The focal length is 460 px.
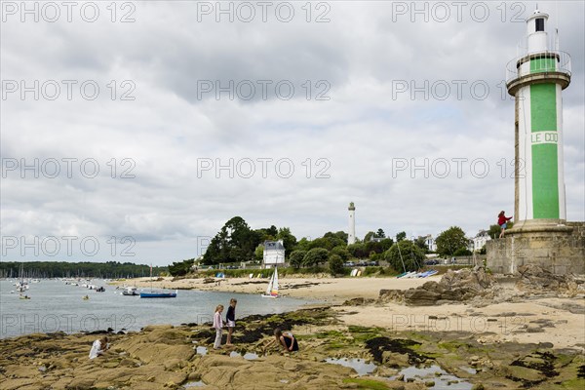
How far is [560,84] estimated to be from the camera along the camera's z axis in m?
36.9

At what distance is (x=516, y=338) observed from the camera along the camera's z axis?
2081cm

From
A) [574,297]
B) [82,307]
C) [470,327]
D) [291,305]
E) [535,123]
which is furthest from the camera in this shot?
[82,307]

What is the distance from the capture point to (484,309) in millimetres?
29109

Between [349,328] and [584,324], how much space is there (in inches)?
476

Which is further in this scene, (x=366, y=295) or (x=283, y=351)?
(x=366, y=295)

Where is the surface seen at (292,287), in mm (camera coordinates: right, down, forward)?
(82, 15558, 77938)

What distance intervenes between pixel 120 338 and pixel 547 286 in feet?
96.8

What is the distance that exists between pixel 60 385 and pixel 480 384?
14369mm

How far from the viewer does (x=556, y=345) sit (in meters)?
19.5

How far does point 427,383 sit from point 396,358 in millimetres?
3580

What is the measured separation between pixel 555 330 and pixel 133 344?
20727mm

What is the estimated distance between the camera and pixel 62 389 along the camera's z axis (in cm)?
1622

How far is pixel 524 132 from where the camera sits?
3772cm

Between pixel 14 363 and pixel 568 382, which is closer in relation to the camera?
pixel 568 382

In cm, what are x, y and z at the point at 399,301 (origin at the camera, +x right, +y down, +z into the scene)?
(888, 888, 3838)

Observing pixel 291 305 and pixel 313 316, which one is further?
pixel 291 305

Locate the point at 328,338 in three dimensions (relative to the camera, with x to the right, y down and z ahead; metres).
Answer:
(1.87, 7.58, 24.31)

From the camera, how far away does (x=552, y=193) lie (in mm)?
36219

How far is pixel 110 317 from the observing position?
164 feet

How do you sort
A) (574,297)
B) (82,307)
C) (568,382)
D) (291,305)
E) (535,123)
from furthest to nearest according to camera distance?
(82,307), (291,305), (535,123), (574,297), (568,382)

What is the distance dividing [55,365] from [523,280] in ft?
102

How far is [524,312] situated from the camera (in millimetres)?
26609
